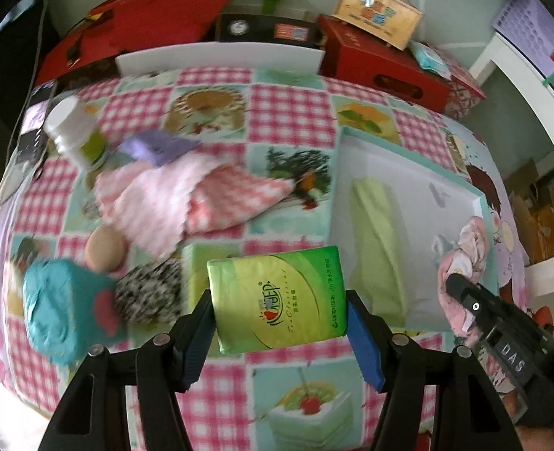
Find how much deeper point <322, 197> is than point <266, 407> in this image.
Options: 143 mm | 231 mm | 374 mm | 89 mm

89 mm

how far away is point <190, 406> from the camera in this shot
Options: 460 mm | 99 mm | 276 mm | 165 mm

165 mm

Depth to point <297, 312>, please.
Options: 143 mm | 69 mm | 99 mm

99 mm

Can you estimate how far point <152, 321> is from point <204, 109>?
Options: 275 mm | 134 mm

275 mm

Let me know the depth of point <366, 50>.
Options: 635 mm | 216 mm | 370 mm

370 mm

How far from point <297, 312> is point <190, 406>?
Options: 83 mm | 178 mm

178 mm

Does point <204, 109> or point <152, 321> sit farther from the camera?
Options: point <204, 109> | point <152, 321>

point <204, 109>

